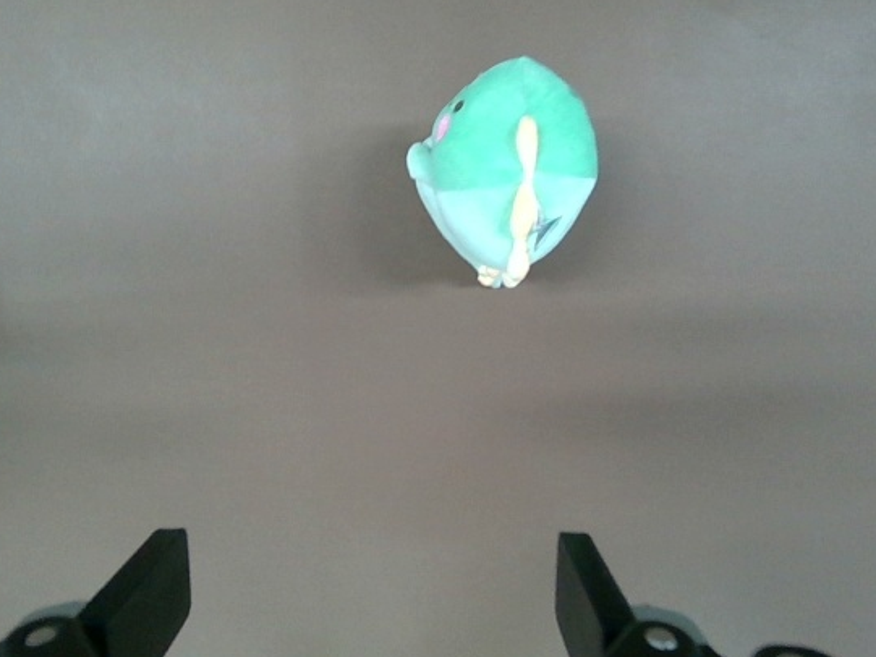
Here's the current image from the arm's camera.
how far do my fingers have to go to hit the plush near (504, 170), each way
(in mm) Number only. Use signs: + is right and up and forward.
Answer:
61, 121, 208
